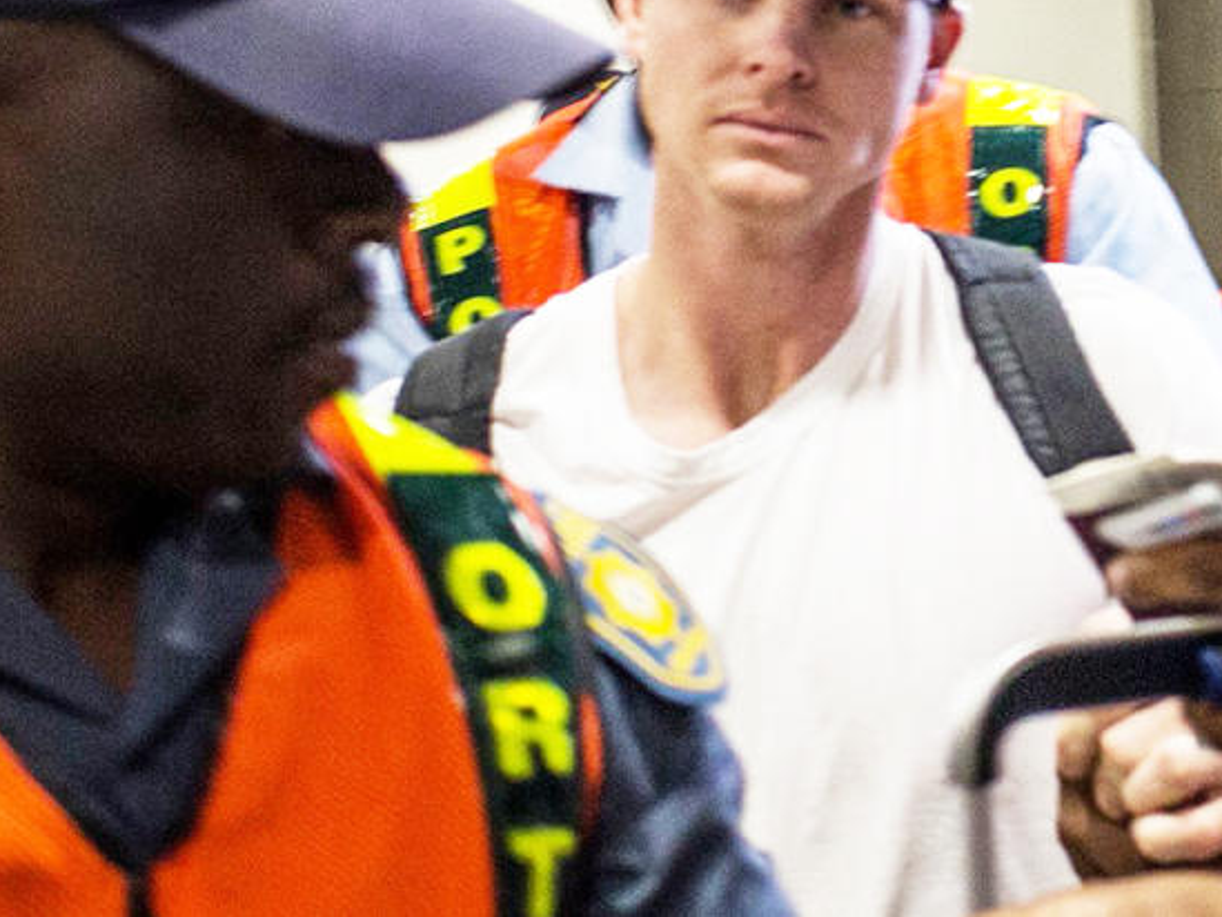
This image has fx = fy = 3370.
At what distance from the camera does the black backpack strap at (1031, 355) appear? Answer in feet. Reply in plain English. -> The depth is 5.9 feet.
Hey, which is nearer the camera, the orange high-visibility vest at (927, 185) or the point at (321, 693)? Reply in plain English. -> The nearer one is the point at (321, 693).
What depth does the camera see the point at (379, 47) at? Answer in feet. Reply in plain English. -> I'd say 4.3 feet.
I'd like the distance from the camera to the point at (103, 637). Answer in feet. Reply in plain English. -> I'd estimate 4.4 feet.
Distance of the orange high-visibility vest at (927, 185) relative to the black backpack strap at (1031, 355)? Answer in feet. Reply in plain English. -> Around 1.2 feet, point to point.
